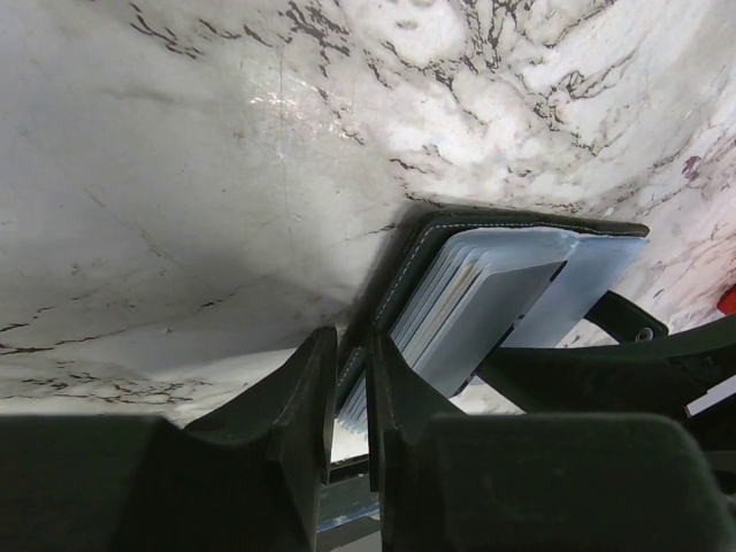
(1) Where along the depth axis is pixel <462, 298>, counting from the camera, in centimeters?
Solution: 14 cm
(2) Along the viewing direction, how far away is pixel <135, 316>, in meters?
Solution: 0.11 m
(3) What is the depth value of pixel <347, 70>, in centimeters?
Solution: 9 cm
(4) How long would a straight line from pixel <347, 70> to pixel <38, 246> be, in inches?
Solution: 3 in
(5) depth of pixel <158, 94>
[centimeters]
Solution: 8 cm
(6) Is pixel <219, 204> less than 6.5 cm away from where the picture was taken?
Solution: No
